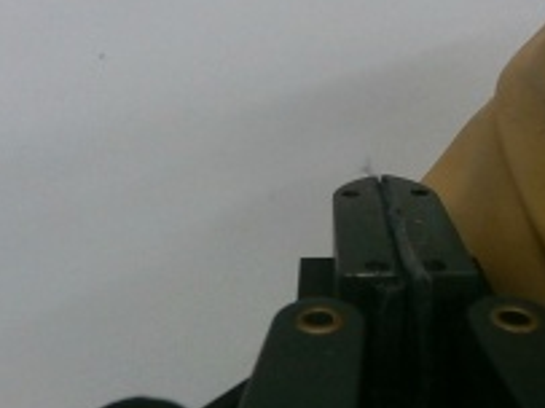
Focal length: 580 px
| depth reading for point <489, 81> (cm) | 16.7 |
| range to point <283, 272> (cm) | 13.7 |
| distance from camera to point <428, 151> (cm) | 15.4 |
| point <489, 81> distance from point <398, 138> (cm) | 3.7 |
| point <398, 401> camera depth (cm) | 7.8 |
